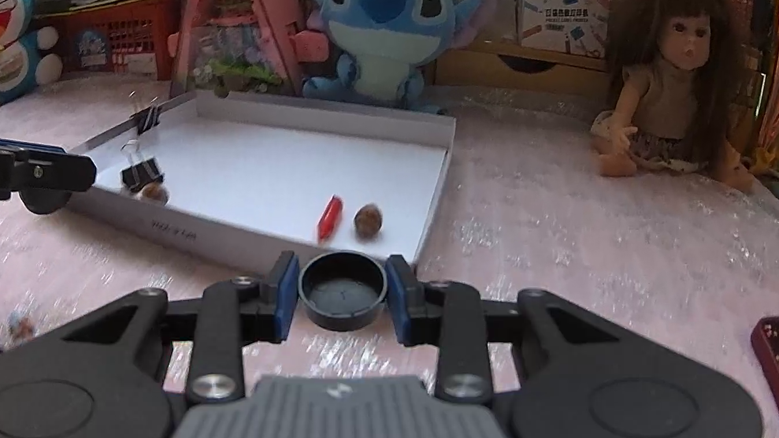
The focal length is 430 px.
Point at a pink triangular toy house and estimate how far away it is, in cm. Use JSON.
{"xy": [237, 17], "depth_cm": 49.0}
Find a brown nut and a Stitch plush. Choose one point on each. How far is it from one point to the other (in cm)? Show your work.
Brown nut: at (368, 221), depth ≈ 28.6 cm
Stitch plush: at (387, 29), depth ≈ 42.7 cm
Gap across the image ≈ 17.8 cm
Depth gap = 42.7 − 28.6 = 14.1 cm
Total distance = √(gap across the image² + depth gap²) = √(17.8² + 14.1²) = 22.7 cm
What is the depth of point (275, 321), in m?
0.092
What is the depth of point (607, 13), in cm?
45.1
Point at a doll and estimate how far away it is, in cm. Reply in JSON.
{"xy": [676, 75], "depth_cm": 35.7}
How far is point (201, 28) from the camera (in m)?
0.499
